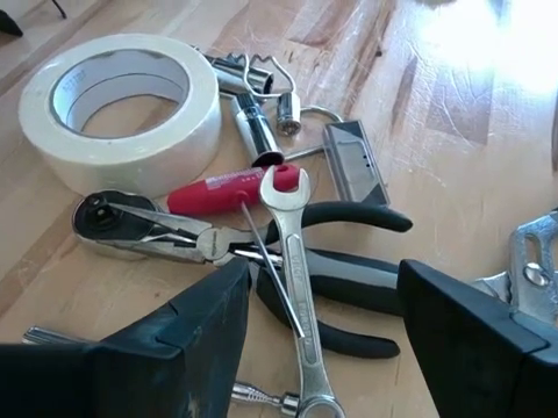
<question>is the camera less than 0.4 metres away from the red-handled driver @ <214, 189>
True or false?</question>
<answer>true</answer>
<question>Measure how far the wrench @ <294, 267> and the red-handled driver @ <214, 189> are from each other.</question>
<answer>71 millimetres</answer>
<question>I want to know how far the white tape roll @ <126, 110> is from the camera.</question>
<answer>277 millimetres</answer>
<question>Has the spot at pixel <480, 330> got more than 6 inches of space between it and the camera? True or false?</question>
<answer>false</answer>
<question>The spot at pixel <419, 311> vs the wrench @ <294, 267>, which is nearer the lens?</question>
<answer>the spot at pixel <419, 311></answer>
